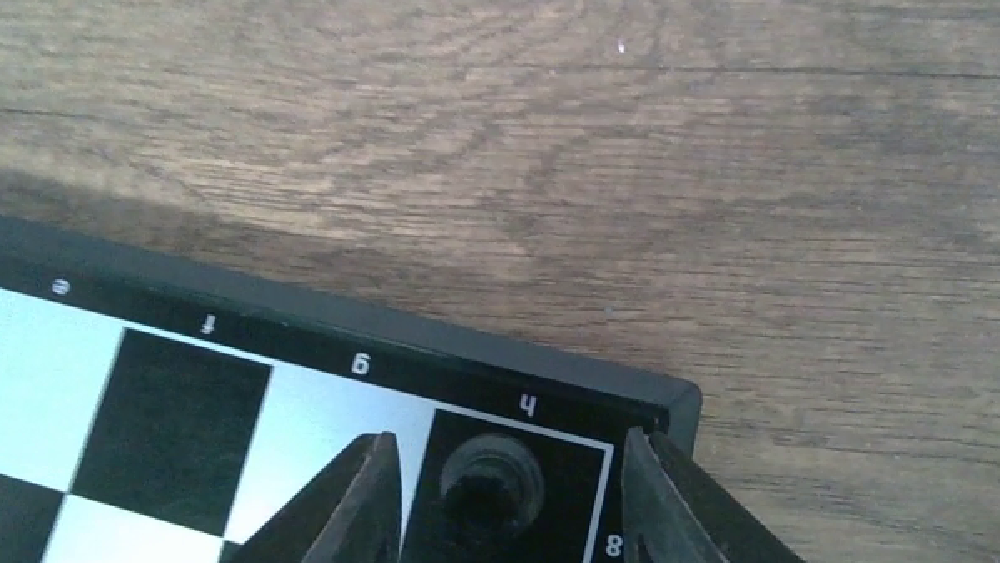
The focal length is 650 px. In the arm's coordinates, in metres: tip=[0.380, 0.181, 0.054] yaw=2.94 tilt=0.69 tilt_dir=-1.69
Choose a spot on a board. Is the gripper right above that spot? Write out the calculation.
Board: pixel (187, 423)
Spot straight below the gripper: (516, 464)
Error right in the picture ≈ -0.061 m
Error up in the picture ≈ 0.006 m
Picture right, in the arm's axes = (cos(yaw), sin(yaw)) = (cos(2.94), sin(2.94)) = (-0.980, 0.200)
Picture up, in the arm's axes = (-sin(yaw), cos(yaw)) = (-0.200, -0.980)
Move = error right · picture right + error up · picture up = -0.061 · (-0.980, 0.200) + 0.006 · (-0.200, -0.980) = (0.059, -0.018) m
Goal = tip + move = (0.380, 0.181) + (0.059, -0.018) = (0.439, 0.163) m
Distance to move = √(0.059² + (-0.018)²) = 0.062 m
Lined up (within 0.02 m)? 0.062 ≥ 0.02, so no
